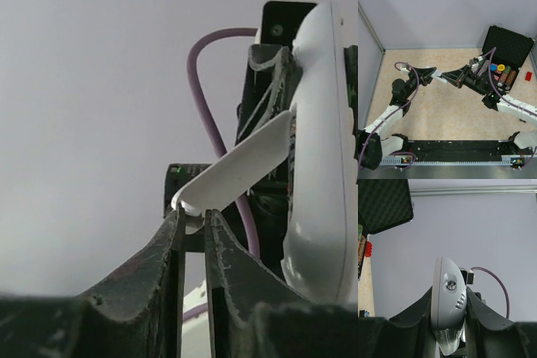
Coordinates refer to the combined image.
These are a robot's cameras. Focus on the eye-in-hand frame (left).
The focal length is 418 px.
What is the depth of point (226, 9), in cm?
63.3
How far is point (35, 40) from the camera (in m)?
0.67
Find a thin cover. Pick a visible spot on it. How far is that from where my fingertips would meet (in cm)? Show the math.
Where the fingertips would meet: at (195, 216), depth ≈ 14.9 cm
Thin cover: at (236, 165), depth ≈ 19.7 cm
Ahead = object depth − fingertip depth = 19.7 − 14.9 = 4.8 cm
Right of the fingertips ≈ 1.8 cm
Down from the fingertips ≈ -1.7 cm
Straight-line distance = √(ahead² + right² + down²) = √(4.8² + 1.8² + (-1.7)²) = 5.4 cm
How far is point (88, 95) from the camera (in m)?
0.68
